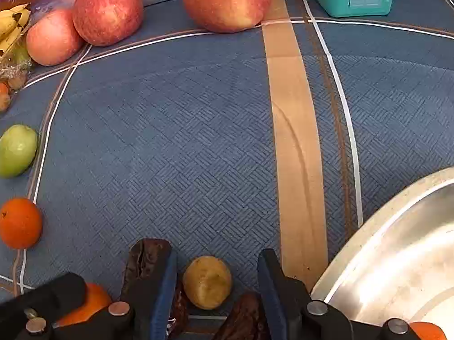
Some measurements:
Which way along the image's horizontal axis does the dull yellow round fruit located at <206, 282> need to go to meet the shiny steel bowl located at <419, 237>? Reply with left or right.
Answer: Right
Given a 0.6 in finger opening, is the dull yellow round fruit located at <206, 282> too wide? Write 1 for yes and 0 for no.
Answer: 1
